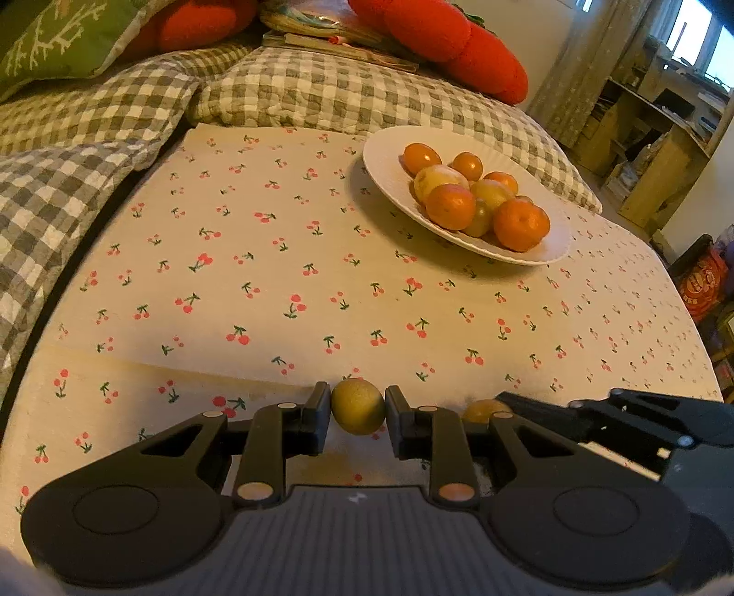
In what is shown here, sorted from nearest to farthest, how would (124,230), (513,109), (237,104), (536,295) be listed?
(124,230)
(536,295)
(237,104)
(513,109)

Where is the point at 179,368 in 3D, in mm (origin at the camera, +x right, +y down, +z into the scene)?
(-100, 31, 173)

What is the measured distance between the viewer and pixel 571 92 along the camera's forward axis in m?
1.535

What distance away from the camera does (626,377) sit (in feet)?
0.817

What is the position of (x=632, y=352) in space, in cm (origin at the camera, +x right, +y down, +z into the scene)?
(29.3, 4.1, 27.3)

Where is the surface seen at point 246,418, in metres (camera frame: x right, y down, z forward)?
(-0.058, 0.055, 0.167)

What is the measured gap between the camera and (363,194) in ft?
0.987

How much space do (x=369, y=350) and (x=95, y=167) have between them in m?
0.257

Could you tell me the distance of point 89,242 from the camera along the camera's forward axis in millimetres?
207

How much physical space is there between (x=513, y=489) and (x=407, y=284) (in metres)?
0.199

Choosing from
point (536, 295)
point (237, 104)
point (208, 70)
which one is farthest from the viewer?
point (208, 70)

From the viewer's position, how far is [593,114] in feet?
5.272

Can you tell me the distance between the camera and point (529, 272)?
288mm

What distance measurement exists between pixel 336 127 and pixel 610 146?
7.911 ft

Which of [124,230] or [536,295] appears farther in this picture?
[536,295]

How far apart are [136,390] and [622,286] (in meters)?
0.508

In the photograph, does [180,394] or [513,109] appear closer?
[180,394]

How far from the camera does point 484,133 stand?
0.379 metres

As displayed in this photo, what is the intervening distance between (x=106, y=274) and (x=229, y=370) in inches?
4.84

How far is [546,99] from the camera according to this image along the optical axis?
1710 mm

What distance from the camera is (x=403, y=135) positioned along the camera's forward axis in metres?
0.320

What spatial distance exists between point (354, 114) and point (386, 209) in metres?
0.152
